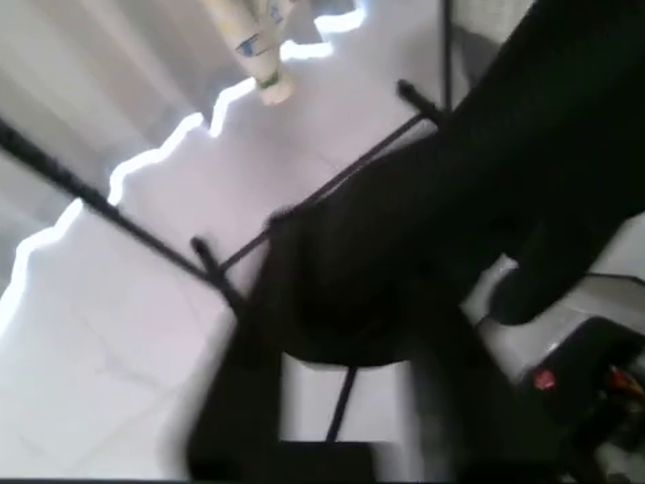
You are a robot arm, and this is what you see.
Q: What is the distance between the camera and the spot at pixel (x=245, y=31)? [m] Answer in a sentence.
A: It's about 0.49 m away.
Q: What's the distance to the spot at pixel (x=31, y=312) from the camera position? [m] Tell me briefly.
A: About 1.25 m.
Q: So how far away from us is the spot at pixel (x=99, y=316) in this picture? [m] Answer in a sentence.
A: It's roughly 1.20 m from the lens.
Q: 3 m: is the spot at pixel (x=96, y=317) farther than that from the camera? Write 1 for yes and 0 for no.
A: 0
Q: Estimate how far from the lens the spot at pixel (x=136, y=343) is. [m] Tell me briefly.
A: Close to 1.15 m.
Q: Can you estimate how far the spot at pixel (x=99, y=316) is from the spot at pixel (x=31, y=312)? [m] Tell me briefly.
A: 0.24 m
